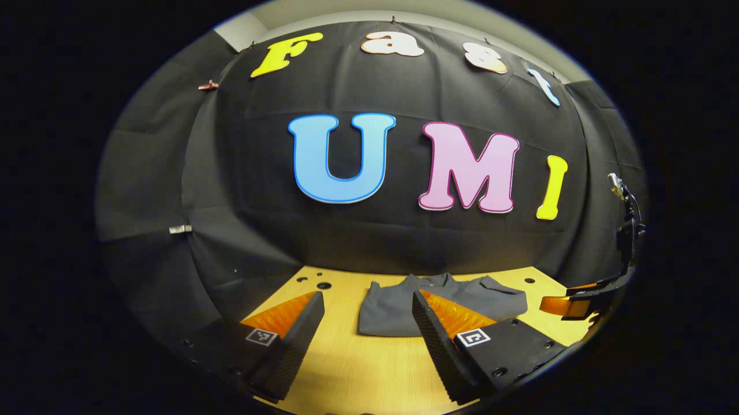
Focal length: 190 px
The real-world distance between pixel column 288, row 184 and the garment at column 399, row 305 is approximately 56 cm.
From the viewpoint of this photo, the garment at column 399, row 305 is 47 cm away.
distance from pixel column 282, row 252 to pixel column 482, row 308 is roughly 76 cm
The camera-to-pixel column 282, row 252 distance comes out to 69 cm.
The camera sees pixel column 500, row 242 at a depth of 57 cm.
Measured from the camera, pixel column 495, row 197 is 51 cm away.
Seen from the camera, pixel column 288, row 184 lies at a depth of 58 cm.
